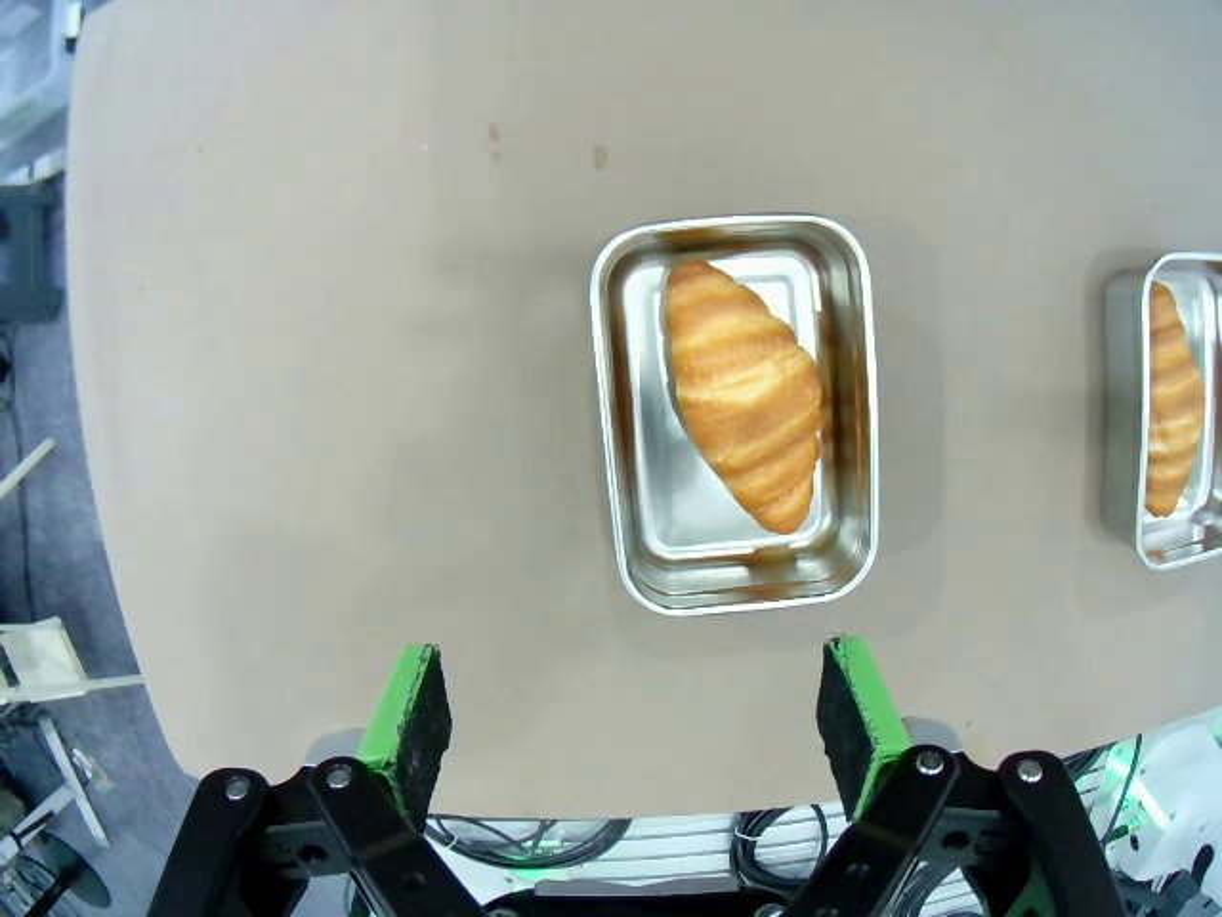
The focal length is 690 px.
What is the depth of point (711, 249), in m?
0.34
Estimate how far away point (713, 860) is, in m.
0.60
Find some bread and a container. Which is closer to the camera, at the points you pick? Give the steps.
Bread: at (749, 392), depth ≈ 31.4 cm
Container: at (694, 554), depth ≈ 38.5 cm
Comparison: 31.4 < 38.5
Answer: bread
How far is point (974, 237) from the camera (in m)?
0.34
